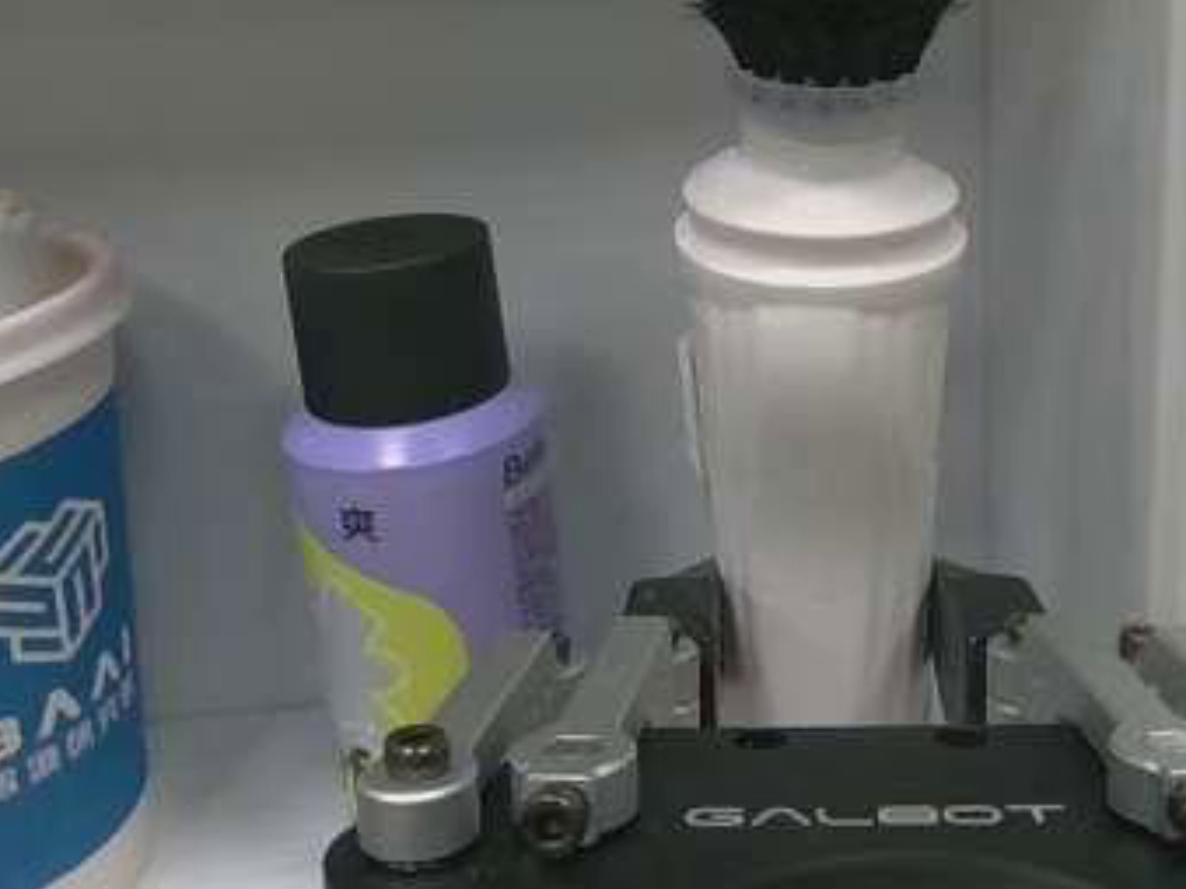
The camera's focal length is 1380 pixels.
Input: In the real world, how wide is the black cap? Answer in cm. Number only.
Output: 3.3
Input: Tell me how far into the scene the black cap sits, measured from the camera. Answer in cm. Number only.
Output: 22.1
